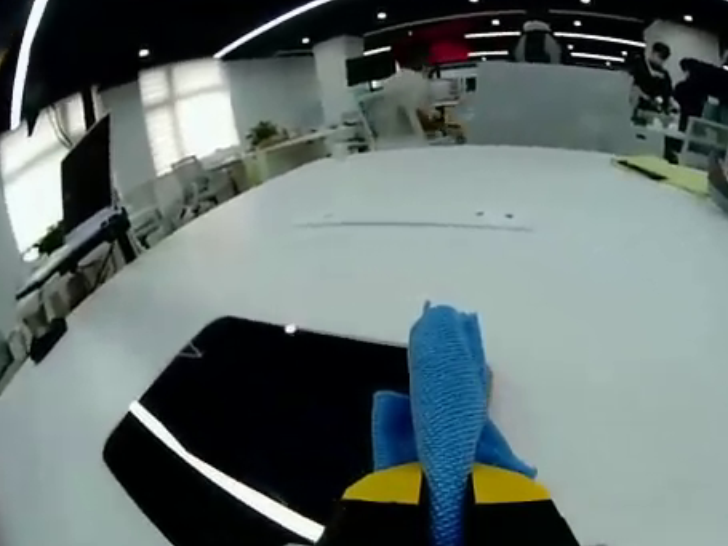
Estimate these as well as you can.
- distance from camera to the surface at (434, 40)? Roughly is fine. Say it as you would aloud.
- two thousand three hundred thirty-seven millimetres
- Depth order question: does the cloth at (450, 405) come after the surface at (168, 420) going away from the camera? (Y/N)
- N
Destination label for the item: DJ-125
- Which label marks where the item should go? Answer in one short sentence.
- The item should go to DJ-125.
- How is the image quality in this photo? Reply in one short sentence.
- The picture is somewhat soft and blurry, with bright windows and wide-angle distortion.
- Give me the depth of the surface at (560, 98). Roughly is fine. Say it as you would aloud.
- seven hundred thirty-six millimetres
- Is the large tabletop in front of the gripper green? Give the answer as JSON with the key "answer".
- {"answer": "no"}
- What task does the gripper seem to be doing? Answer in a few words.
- Wiping with a blue cloth
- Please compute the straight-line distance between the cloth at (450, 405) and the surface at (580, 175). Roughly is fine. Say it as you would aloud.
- five hundred forty-six millimetres
